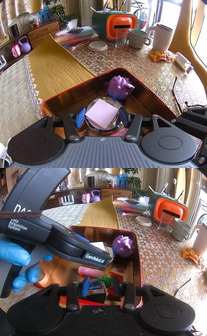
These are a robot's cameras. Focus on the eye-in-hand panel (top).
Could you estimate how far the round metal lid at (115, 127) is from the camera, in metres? 0.150 metres
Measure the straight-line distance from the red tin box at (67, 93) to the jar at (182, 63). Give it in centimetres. 43.4 centimetres
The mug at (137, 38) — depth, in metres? 0.352 metres
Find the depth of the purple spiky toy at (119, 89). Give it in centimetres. 17.5 centimetres
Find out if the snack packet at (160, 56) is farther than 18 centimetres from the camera yes
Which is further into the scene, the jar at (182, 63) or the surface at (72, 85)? the jar at (182, 63)
